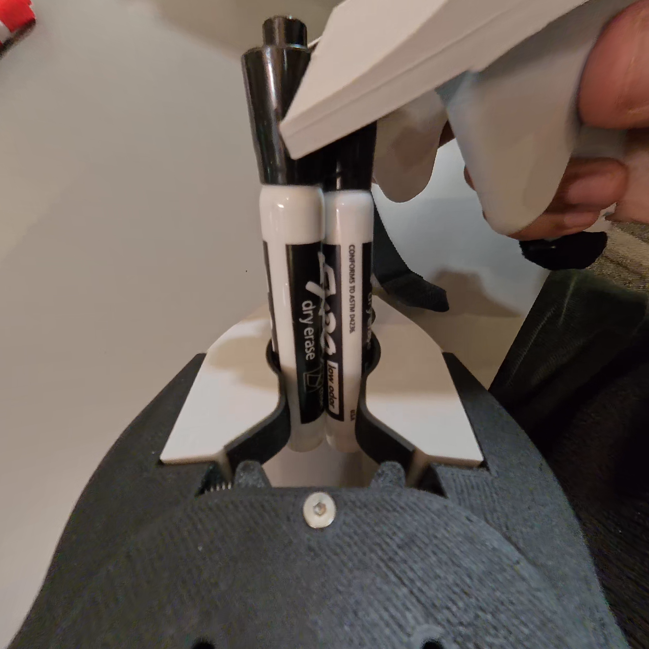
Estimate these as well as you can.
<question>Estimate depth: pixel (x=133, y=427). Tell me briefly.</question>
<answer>About 6.9 cm.</answer>
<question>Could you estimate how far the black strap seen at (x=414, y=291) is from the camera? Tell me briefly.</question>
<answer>It's 17.3 cm away.</answer>
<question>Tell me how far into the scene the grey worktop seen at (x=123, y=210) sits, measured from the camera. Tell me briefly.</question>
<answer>Depth: 19.0 cm.</answer>
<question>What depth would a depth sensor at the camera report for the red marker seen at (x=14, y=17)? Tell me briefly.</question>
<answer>Maybe 20.7 cm.</answer>
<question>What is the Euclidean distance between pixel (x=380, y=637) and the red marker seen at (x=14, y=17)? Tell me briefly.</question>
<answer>I'd say 40.6 cm.</answer>
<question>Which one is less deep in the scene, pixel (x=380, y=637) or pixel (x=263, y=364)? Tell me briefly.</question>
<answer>It looks like pixel (x=380, y=637) is nearer.</answer>
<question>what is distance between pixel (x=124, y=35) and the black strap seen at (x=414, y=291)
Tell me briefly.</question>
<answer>I'd say 30.1 cm.</answer>
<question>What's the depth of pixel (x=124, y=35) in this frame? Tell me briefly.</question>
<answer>Its depth is about 21.4 cm.</answer>
